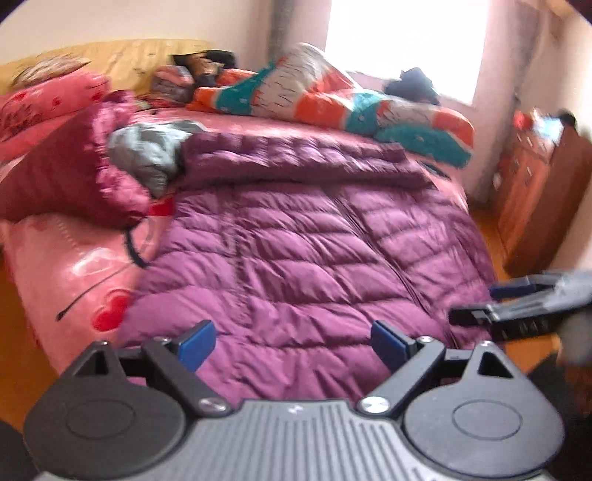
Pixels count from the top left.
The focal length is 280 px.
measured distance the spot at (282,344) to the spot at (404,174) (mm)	414
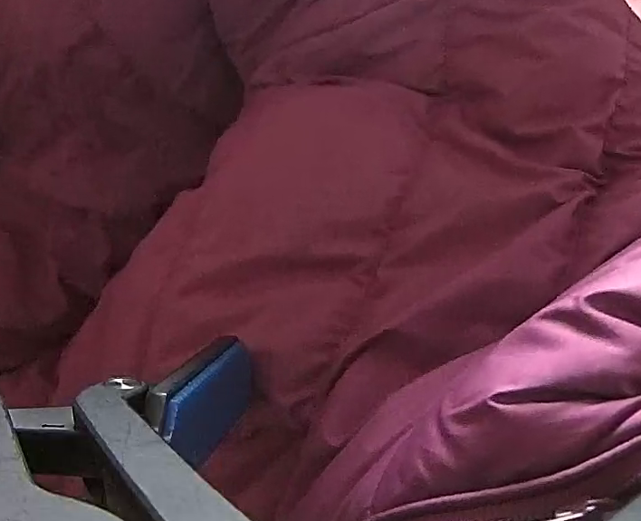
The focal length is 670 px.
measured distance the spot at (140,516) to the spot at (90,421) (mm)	21
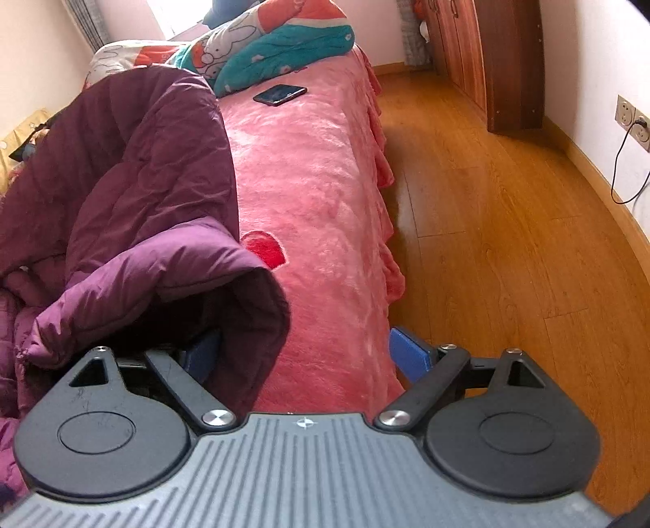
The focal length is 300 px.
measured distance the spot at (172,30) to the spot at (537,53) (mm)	2160
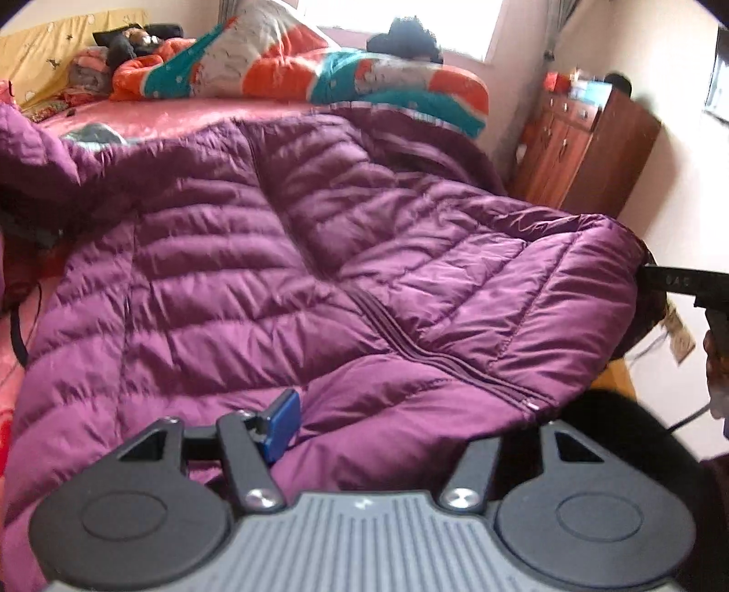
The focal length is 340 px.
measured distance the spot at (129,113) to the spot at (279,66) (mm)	460
